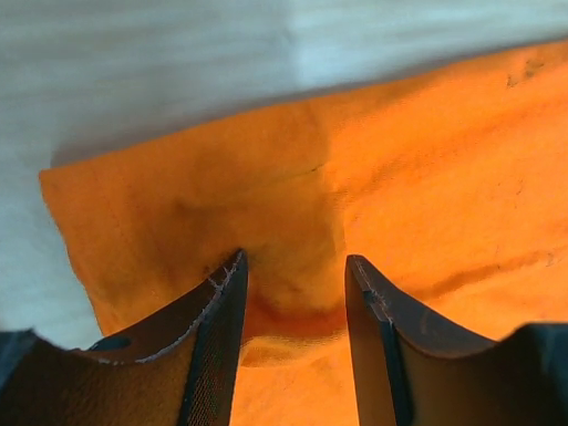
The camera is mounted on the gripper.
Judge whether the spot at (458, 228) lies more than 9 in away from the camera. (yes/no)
no

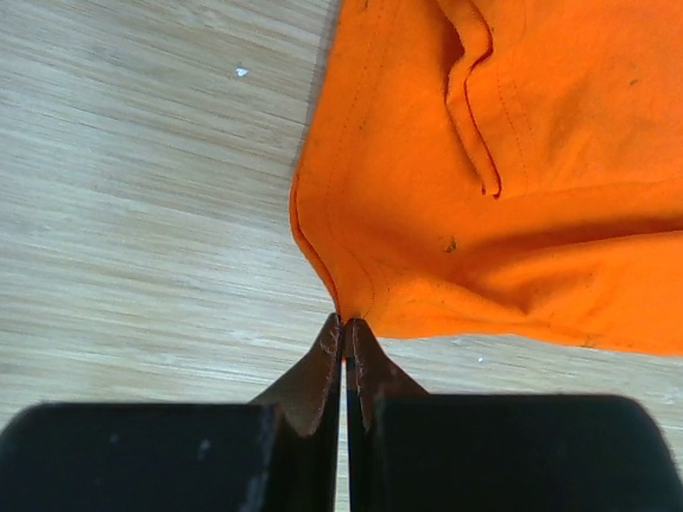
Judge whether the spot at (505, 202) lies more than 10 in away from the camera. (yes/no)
no

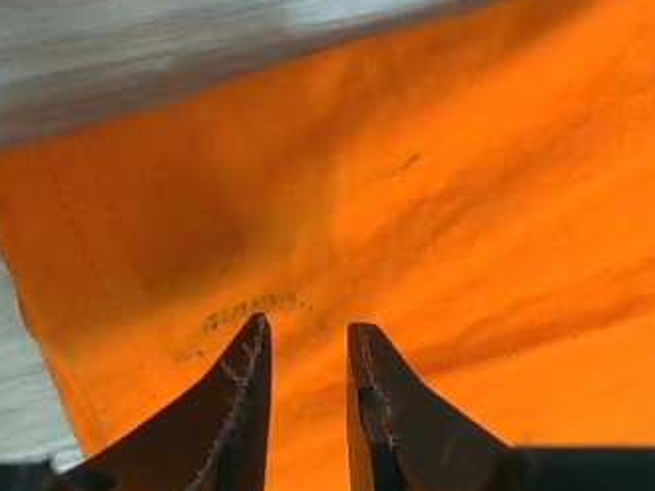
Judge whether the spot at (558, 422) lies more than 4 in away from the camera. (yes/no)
yes

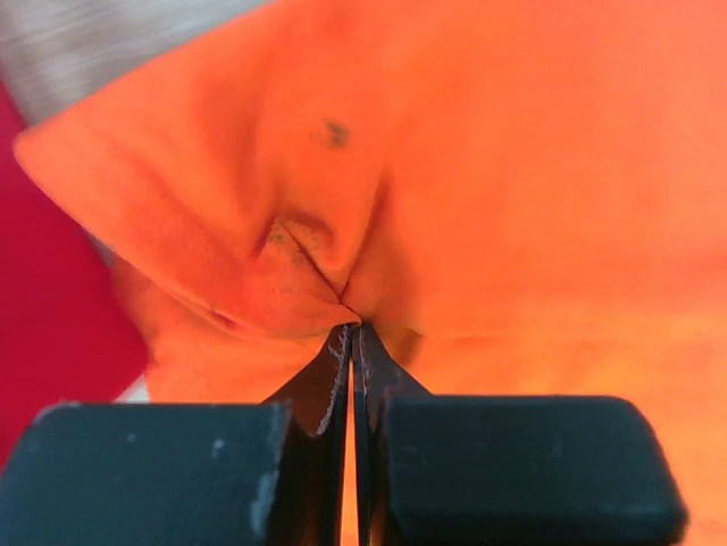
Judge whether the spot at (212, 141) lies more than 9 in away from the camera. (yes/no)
no

